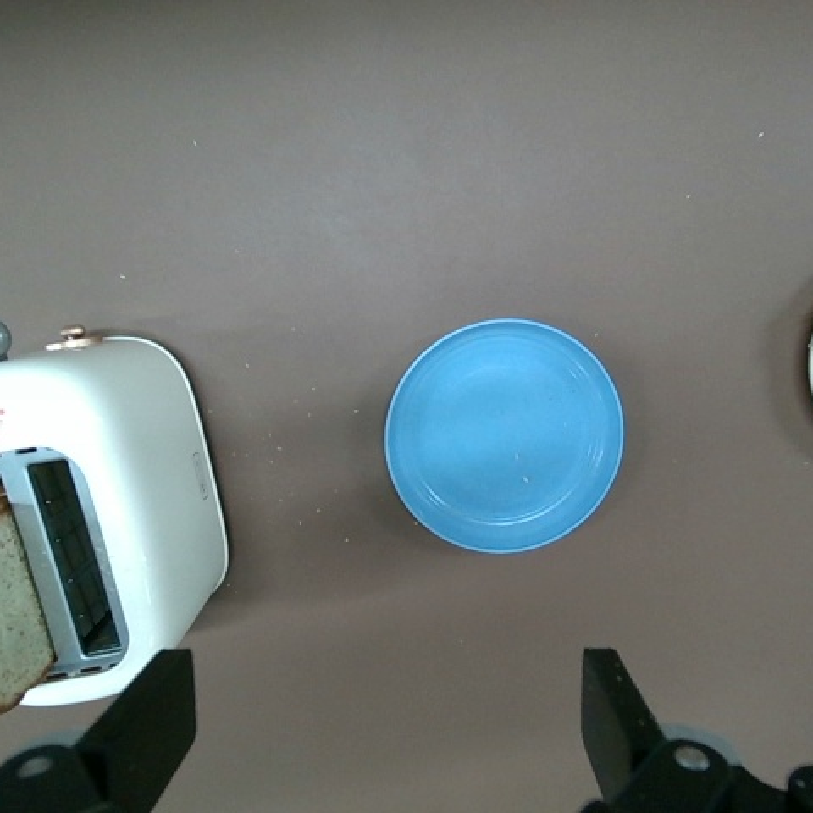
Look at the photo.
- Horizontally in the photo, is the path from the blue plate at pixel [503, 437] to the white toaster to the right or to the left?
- left
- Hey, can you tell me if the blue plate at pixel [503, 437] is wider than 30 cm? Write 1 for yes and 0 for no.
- 0
